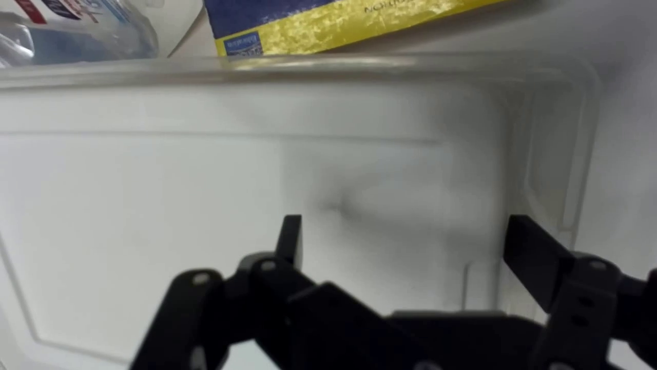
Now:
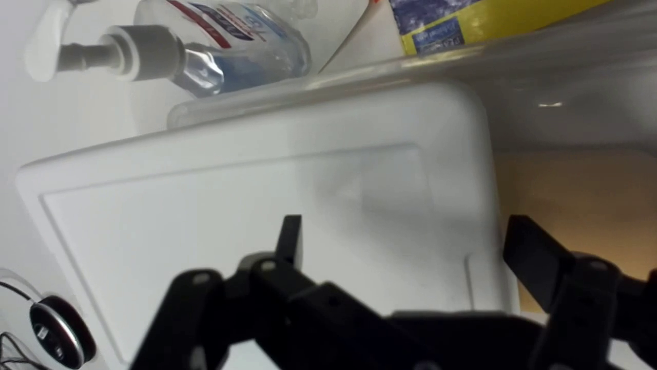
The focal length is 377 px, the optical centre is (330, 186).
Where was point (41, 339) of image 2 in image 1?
out of view
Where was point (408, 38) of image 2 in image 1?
[221, 43]
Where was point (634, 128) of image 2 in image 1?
hidden
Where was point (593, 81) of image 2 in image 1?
hidden
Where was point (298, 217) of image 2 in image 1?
on the gripper
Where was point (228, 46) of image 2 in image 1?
[43, 22]
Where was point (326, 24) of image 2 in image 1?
[171, 16]
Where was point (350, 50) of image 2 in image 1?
[192, 44]
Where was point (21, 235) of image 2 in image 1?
out of view
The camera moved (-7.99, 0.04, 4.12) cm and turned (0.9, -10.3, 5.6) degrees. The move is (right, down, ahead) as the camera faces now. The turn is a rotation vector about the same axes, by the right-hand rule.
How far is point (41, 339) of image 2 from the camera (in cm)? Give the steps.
Match in image 1: out of view, so can't triangulate
Estimated depth ~ 62.6 cm
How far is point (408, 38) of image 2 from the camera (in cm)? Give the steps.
Match in image 1: (221, 43)
Lens distortion: small
With the camera's turn undone = (221, 43) rotated by (-0.9, 10.3, -5.6) degrees = (279, 62)
Disparity in x = 279 - 408 = -129 px
Pixels from centre = 279 - 330 = -51 px
Depth = (focal length * move right - pixels from centre * move ahead) / disparity = (377 * (-7.99) - (-51) * 4.12) / (-129) = (-3012.23 - (-210.12)) / (-129) = -2802.11 / (-129) = 21.7 cm
